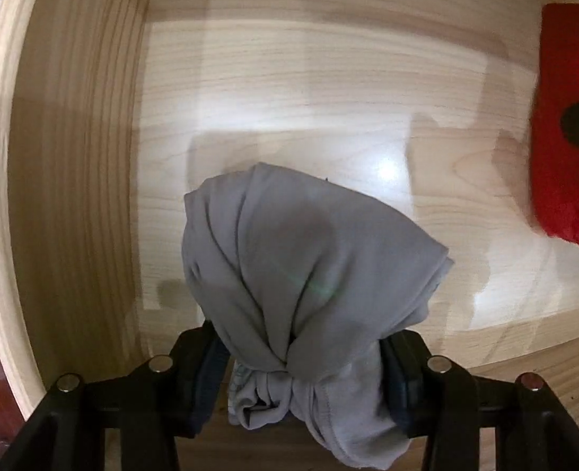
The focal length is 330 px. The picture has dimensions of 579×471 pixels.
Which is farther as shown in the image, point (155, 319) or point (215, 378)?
point (155, 319)

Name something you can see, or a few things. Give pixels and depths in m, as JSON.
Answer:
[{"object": "pale wooden drawer", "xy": [81, 112], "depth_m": 0.085}]

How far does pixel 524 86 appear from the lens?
121 mm

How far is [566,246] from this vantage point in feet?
0.474

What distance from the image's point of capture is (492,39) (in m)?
0.115

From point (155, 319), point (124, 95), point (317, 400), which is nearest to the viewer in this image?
point (317, 400)

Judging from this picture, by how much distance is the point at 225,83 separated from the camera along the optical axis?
0.377ft

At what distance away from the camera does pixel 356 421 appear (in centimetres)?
8.5

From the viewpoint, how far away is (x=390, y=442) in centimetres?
8.6

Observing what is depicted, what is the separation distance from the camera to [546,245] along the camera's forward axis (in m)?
0.143

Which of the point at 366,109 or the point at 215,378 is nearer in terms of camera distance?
the point at 215,378

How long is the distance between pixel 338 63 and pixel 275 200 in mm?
66

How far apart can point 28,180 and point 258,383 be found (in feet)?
0.298

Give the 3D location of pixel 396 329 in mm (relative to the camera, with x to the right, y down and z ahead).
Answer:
(32, 29, 93)

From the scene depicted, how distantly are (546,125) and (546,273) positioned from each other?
0.277 feet

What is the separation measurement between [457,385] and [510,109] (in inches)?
5.13

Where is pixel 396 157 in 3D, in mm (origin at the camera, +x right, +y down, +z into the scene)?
(43, -31, 124)

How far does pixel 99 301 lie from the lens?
108 millimetres
